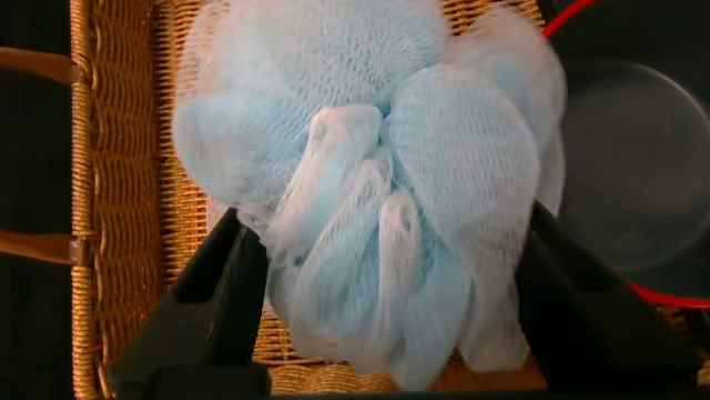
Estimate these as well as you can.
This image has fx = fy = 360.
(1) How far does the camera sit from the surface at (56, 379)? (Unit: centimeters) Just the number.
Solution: 26.9
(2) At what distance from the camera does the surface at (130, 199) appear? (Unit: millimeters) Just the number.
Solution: 237
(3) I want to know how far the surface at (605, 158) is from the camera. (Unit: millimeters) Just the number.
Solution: 214
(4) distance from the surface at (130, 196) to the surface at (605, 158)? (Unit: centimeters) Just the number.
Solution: 30.2
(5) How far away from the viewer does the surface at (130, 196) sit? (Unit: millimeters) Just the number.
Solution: 237
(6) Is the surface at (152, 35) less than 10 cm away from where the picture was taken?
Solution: no
